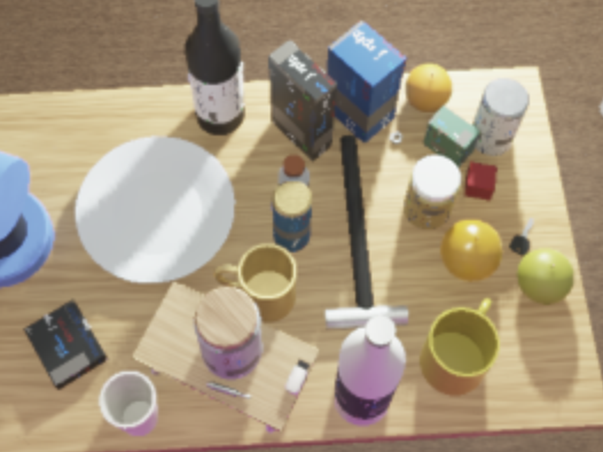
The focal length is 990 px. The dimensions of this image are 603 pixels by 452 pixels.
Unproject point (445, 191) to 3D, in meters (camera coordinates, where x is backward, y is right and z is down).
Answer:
(-1.328, 0.193, -0.047)

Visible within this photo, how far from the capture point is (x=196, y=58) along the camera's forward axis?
4.271 ft

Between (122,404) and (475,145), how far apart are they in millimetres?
627

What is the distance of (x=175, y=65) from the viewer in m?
2.48

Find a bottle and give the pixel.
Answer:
(367,372)

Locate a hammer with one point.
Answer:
(358, 253)

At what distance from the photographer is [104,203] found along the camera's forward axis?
1426mm

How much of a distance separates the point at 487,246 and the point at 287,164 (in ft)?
0.95

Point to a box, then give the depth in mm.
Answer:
[365, 81], 1328 mm

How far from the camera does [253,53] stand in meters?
2.49

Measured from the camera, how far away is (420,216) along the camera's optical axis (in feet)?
4.55

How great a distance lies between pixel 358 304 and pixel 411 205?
0.509ft

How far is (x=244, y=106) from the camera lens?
4.808 ft

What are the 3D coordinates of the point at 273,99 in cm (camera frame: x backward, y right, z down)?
(-141.7, -4.0, -18.3)

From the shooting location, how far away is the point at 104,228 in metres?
1.41

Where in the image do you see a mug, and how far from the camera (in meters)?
(459,349), 1.355 meters

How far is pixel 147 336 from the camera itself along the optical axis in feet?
4.22
